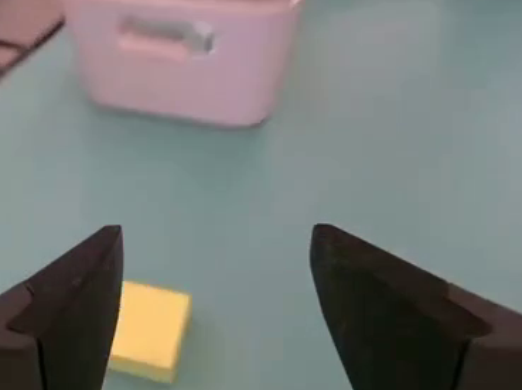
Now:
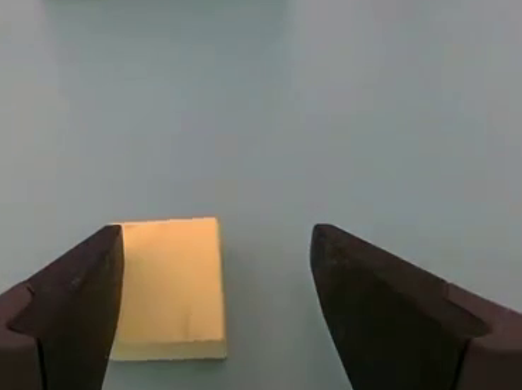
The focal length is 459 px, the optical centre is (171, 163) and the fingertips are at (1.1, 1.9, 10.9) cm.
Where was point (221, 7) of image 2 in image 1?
[210, 140]
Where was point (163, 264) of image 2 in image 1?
[139, 315]
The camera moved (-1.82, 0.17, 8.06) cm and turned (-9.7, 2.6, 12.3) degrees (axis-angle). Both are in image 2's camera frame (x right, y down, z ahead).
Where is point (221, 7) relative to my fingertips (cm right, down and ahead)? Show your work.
Same point in image 1: (210, 140)
Lens distortion: small
Without the rotation = (210, 140) rotated by (9.7, -2.6, -12.3) degrees = (176, 56)
Parallax in y = 56 - 7 = 49 px
Pixels from centre = 56 - 163 = -107 px
Depth = (focal length * move down - pixels from centre * move ahead) / parallax = (459 * 0.17 - (-107) * 8.06) / 49 = (78.03 - (-862.42)) / 49 = 940.45 / 49 = 19.2 cm
Right of the camera = (x - centre x) * depth / focal length = (221 - 171) * 19.2 / 459 = 2.1 cm
Down from the camera = (y - centre y) * depth / focal length = (7 - 163) * 19.2 / 459 = -6.5 cm
From the fingertips = (right, down, depth) - fingertips = (2.1, -6.5, 19.2) - (1.1, 1.9, 10.9) = (1.0, -8.4, 8.3) cm
If I closed now, would that point be between the fingertips? no
